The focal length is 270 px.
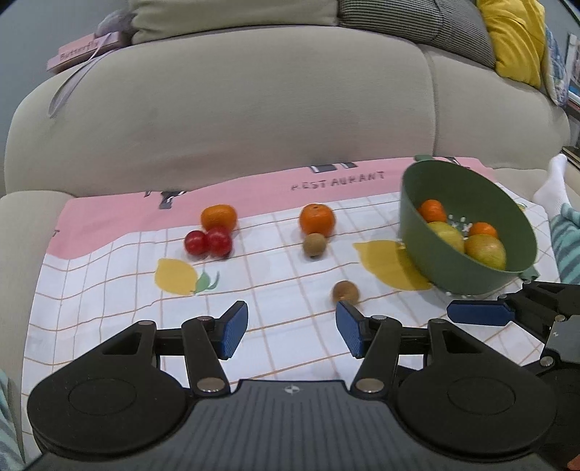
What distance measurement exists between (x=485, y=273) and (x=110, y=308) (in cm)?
39.5

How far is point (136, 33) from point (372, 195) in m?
0.553

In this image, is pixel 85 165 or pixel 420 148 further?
pixel 420 148

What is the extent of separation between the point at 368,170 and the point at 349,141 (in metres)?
0.071

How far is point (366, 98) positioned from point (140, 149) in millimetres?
419

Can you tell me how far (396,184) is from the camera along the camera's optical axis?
1.394ft

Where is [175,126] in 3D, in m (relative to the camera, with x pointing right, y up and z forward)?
(-0.193, 0.192, 0.392)

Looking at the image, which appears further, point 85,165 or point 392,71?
point 392,71

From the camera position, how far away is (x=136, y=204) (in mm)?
385

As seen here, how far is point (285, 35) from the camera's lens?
0.383m

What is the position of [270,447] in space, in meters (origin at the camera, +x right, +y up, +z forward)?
(-0.004, -0.039, 0.041)

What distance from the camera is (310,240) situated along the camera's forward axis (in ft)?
0.978

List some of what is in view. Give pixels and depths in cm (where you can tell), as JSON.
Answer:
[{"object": "pink book", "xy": [83, 50]}, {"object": "yellow cushion", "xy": [514, 39]}, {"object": "green colander bowl", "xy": [413, 225], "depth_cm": 25.4}, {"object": "cloth", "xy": [108, 290], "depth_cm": 26.9}]

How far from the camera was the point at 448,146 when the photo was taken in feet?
1.723

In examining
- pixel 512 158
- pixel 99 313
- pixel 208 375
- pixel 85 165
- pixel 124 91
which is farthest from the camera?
pixel 512 158

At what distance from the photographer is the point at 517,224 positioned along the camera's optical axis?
0.885 feet

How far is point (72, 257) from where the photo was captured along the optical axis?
311 millimetres

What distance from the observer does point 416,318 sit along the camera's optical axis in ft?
0.804
